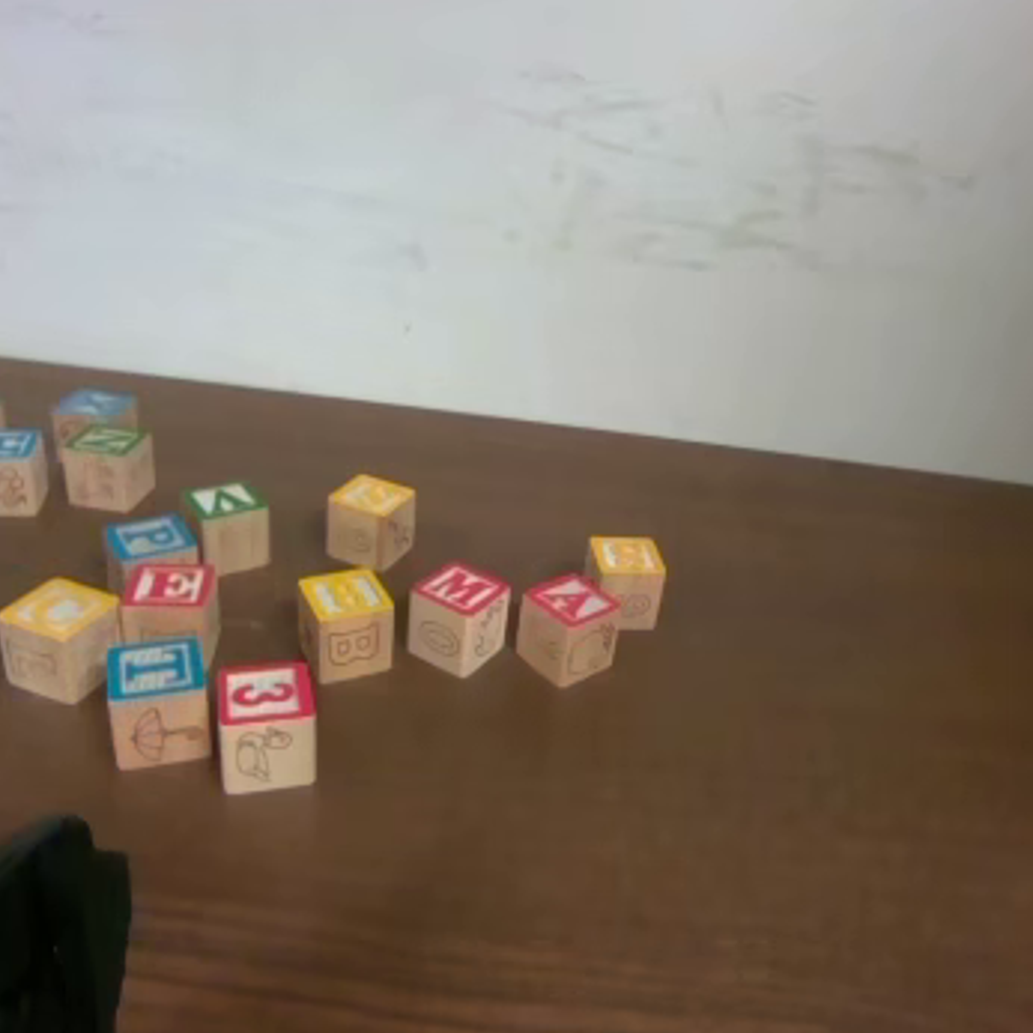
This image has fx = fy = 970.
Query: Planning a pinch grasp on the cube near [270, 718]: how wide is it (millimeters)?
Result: 30 mm.
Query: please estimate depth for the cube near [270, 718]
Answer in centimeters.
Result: 31.6 cm.
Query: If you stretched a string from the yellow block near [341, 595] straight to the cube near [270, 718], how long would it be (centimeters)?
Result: 7.5 cm.
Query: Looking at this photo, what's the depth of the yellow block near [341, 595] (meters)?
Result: 0.382 m.
